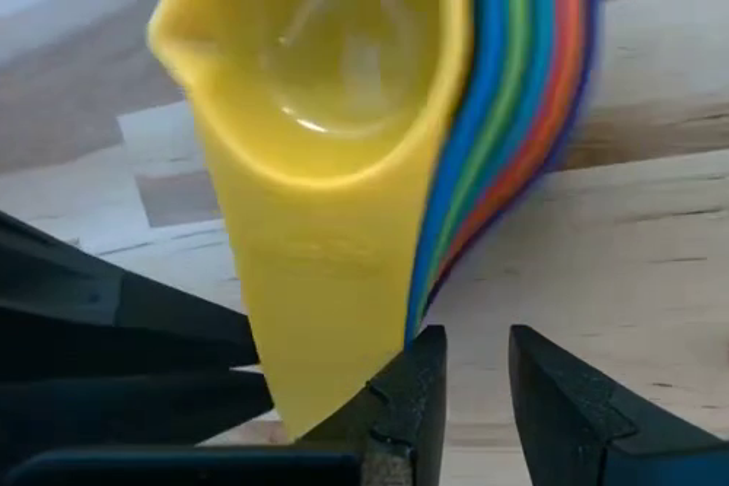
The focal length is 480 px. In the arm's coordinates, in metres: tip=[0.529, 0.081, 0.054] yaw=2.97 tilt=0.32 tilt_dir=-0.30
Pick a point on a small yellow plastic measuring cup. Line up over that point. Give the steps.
Small yellow plastic measuring cup: pixel (321, 79)
Spot straight below the gripper: (518, 272)
Offset right in the picture ~ -0.034 m
Offset up in the picture ~ 0.057 m
Picture right, in the arm's axes = (cos(yaw), sin(yaw)) = (cos(2.97), sin(2.97)) = (-0.985, 0.171)
Picture up, in the arm's axes = (-sin(yaw), cos(yaw)) = (-0.171, -0.985)
Move = offset right * picture right + offset up * picture up = -0.034 * (-0.985, 0.171) + 0.057 * (-0.171, -0.985) = (0.024, -0.062) m
New position = tip + move = (0.529, 0.081) + (0.024, -0.062) = (0.553, 0.019) m
Length of the move = sqrt(0.024**2 + (-0.062)**2) = 0.066 m
Lined up before moving (within 0.02 m)? 0.066 >= 0.02, so no
